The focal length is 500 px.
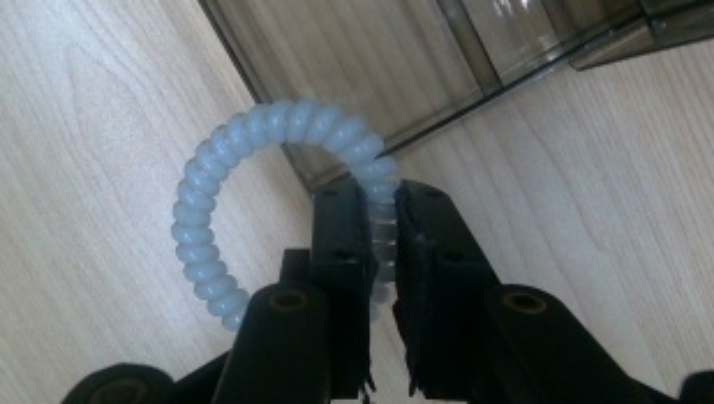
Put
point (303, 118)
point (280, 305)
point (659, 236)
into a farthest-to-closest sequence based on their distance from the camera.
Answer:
point (659, 236) > point (303, 118) > point (280, 305)

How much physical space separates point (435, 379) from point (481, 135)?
112 millimetres

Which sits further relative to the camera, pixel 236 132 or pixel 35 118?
pixel 35 118

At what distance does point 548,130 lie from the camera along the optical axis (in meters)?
0.18

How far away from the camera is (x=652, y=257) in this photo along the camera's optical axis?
190 mm

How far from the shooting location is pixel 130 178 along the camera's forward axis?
16.4 centimetres

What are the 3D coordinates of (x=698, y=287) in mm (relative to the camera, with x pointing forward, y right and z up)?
(194, 127, -32)

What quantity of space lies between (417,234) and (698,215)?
15.3cm

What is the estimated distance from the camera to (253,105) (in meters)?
0.17

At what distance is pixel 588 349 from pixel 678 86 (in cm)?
15.5

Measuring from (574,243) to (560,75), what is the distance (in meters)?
0.06

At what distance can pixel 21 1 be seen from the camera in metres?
0.15

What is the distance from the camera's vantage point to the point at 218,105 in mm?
164

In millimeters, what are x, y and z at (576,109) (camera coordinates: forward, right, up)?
(178, 76, 32)

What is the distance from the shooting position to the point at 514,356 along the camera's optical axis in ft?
0.21

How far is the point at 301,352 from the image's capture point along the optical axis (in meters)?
0.06

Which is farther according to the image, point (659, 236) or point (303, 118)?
point (659, 236)
